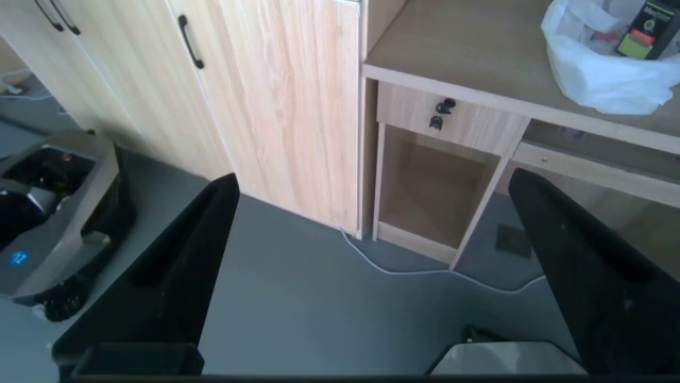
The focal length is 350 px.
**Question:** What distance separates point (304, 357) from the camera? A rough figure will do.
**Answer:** 102 cm

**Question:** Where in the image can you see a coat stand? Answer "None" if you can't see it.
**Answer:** None

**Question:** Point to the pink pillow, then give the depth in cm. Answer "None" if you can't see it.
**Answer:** None

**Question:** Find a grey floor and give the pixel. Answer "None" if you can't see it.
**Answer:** (318, 287)

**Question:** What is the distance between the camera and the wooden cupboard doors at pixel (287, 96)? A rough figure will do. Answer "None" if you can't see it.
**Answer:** 85 cm

